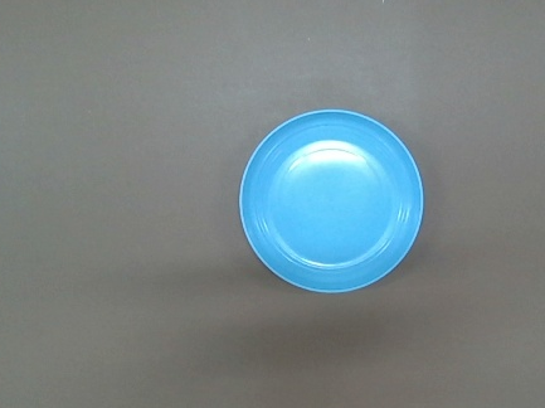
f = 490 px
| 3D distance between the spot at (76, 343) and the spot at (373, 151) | 0.406 metres |
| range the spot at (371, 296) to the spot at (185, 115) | 0.290 metres |
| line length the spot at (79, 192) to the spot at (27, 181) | 0.058 metres |
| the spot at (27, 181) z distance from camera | 0.572 metres |
